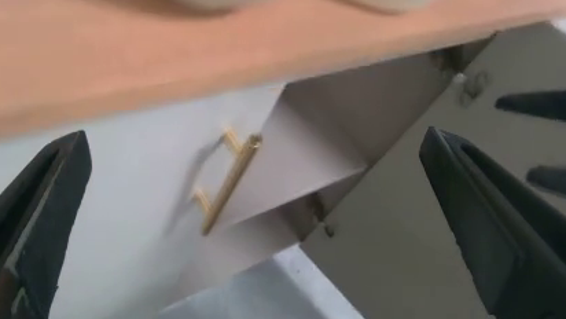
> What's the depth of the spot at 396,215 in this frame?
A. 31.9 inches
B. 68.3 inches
A
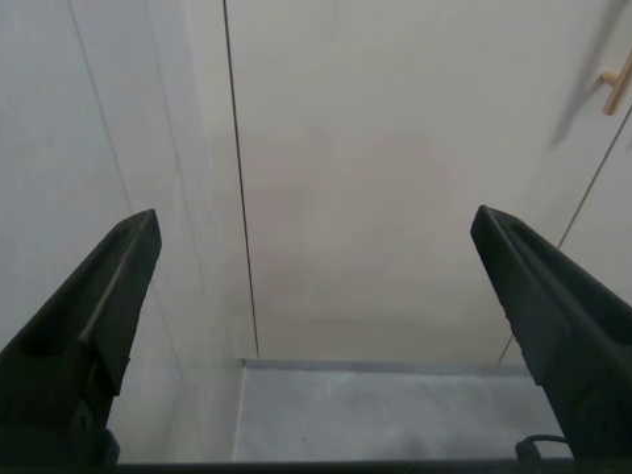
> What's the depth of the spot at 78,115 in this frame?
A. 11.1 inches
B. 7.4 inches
B
